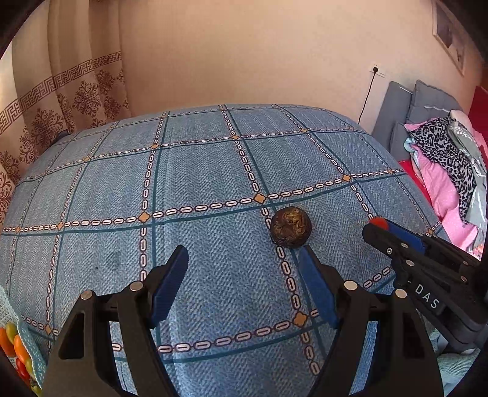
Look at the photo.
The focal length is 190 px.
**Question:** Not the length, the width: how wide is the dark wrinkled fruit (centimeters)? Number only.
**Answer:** 3.8

